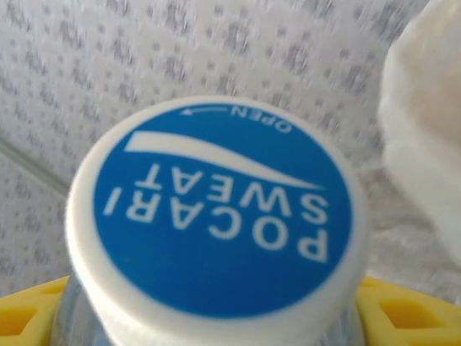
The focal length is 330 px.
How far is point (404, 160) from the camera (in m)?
0.190
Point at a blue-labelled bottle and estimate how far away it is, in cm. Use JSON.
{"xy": [216, 225], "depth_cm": 5.8}
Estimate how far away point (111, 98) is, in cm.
60.8
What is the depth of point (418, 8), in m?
0.365
